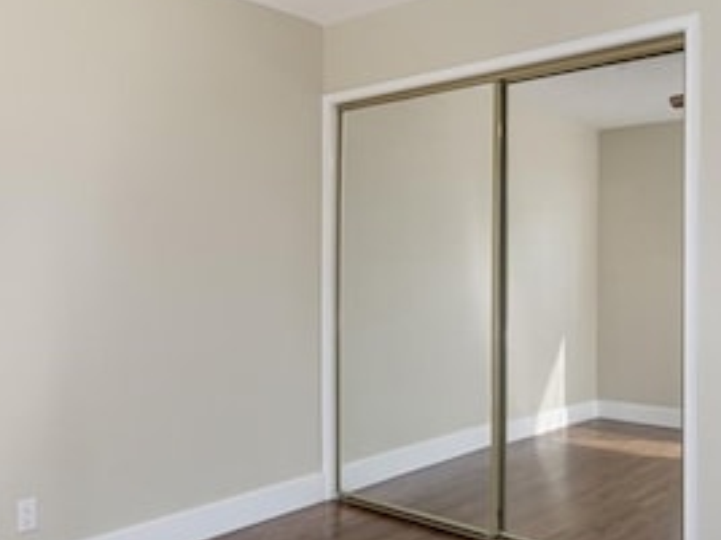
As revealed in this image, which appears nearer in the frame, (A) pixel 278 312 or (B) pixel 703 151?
(B) pixel 703 151

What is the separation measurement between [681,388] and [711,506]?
0.43 m

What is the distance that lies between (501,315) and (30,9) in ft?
7.89

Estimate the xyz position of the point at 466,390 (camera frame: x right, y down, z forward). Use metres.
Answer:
(0.52, 0.61, 3.93)

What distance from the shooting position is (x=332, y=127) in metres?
4.14

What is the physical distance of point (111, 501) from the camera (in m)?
3.10

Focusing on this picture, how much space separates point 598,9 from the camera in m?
3.16

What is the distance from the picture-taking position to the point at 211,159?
352cm

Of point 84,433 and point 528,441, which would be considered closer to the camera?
point 84,433

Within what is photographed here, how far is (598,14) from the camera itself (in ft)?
10.4

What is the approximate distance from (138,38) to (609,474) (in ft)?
9.89

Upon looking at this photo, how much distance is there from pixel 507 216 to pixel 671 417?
1.12 meters

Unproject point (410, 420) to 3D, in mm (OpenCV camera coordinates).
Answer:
(256, 821, 4194)

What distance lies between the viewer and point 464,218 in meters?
3.92

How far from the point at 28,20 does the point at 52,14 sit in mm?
110

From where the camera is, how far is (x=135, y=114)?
3.21m

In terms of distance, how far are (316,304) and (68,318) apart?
56.6 inches

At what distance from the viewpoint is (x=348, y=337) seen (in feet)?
13.7

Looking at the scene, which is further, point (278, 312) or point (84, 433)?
point (278, 312)

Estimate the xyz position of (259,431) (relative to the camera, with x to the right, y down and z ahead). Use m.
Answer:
(-0.51, 0.80, 3.75)

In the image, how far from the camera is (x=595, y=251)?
3656mm
